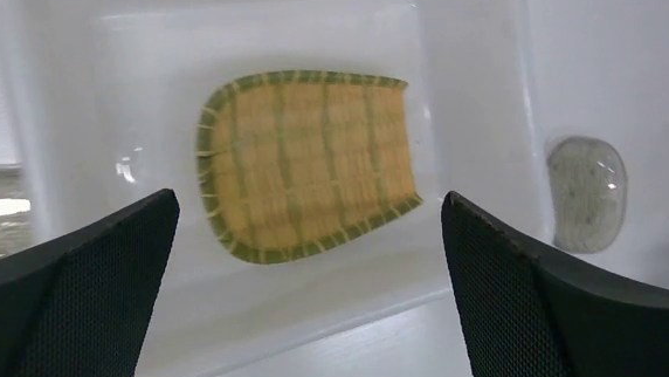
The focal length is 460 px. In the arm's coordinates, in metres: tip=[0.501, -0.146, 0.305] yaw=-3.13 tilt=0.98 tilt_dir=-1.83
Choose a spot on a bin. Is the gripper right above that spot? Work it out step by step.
Bin: at (477, 36)
Going straight down, the gripper lands at: (210, 178)
Error right in the image ≈ 0.245 m
Error up in the image ≈ 0.135 m
Image right, in the arm's axes = (cos(yaw), sin(yaw)) = (cos(-3.13), sin(-3.13)) = (-1.000, -0.012)
Image up, in the arm's axes = (-sin(yaw), cos(yaw)) = (0.012, -1.000)
Move = error right × image right + error up × image up = 0.245 × (-1.000, -0.012) + 0.135 × (0.012, -1.000) = (-0.243, -0.138) m
Goal = tip + move = (0.501, -0.146) + (-0.243, -0.138) = (0.258, -0.284) m
Distance to move = √((-0.243)² + (-0.138)²) = 0.279 m
Lined up (within 0.02 m)? 0.279 ≥ 0.02, so no
